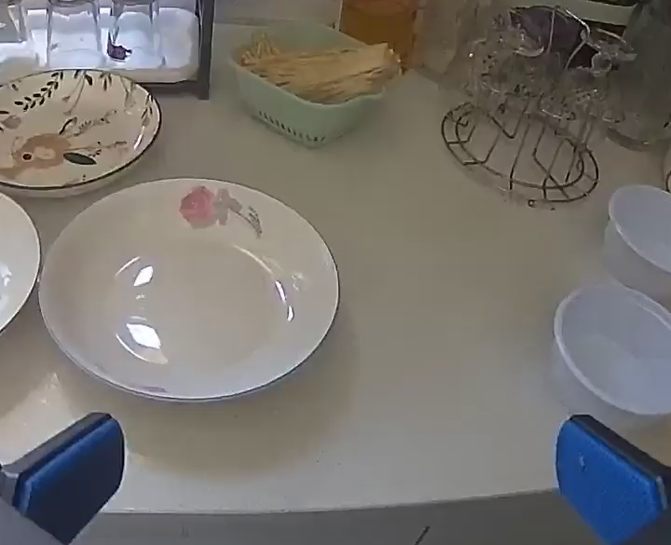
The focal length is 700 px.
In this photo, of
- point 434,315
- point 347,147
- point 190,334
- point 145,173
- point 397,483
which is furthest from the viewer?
point 347,147

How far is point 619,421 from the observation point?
0.438 meters

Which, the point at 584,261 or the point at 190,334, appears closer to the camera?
the point at 190,334

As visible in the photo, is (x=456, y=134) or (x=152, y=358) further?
(x=456, y=134)

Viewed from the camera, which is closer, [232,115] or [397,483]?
[397,483]

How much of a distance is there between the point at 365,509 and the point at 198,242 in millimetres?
235

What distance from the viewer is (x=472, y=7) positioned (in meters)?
0.677

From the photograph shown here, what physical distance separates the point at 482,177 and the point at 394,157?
8.5 centimetres

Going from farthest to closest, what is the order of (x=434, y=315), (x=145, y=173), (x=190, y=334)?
(x=145, y=173) > (x=434, y=315) > (x=190, y=334)

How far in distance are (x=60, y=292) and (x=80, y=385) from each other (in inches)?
2.53

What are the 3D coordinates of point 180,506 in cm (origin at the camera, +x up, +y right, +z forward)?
(-13.3, -8.9, 37.8)

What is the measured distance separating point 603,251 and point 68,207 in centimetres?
46.1

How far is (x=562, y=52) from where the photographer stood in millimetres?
628

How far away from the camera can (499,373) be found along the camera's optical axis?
0.486 meters

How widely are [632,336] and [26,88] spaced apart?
57.7 cm

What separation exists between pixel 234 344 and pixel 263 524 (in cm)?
12.3

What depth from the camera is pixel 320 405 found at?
1.454 ft

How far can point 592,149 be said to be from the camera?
72.1 cm

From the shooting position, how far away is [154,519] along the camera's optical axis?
1.234 feet

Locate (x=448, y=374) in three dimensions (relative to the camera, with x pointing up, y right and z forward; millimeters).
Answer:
(-70, 78, 478)

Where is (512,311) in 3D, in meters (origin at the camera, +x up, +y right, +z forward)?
(-0.030, 0.136, 0.530)

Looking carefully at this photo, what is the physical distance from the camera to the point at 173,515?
37.6 centimetres

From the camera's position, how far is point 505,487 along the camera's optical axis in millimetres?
420
